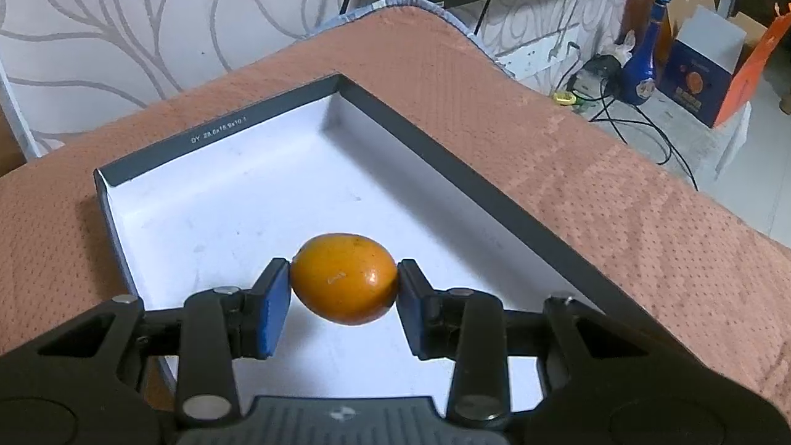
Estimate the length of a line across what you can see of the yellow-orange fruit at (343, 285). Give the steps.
Actual span ~ 2.7 cm
Edges: (343, 233), (343, 323)
Apparent span = 323 - 233 = 90 px
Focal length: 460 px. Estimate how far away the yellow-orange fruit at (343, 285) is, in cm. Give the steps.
Distance from the camera = focal length * actual span / apparent span = 460 * 2.7 / 90 = 13.8 cm
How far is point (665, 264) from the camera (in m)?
0.224
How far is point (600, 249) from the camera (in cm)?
23.7
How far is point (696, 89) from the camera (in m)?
0.967
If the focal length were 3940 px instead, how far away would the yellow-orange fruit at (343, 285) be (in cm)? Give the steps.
Distance from the camera = focal length * actual span / apparent span = 3940 * 2.7 / 90 = 118.2 cm
